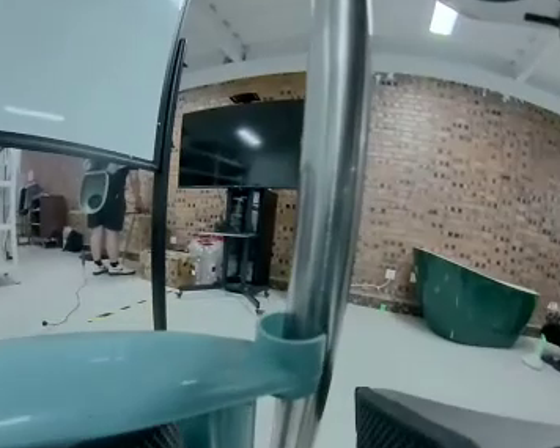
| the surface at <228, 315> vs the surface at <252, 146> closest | surface at <228, 315> |
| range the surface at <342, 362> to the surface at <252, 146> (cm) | 163 |
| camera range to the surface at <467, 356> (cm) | 121 |
